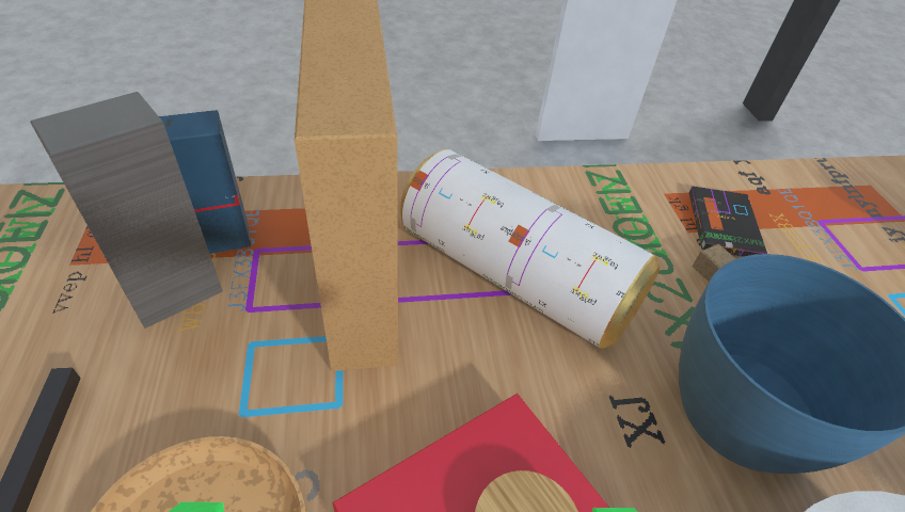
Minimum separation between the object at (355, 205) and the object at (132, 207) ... 5.6 cm
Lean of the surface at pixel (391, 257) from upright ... 0°
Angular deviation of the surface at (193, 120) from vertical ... 90°
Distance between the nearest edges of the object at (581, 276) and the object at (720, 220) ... 7.1 cm
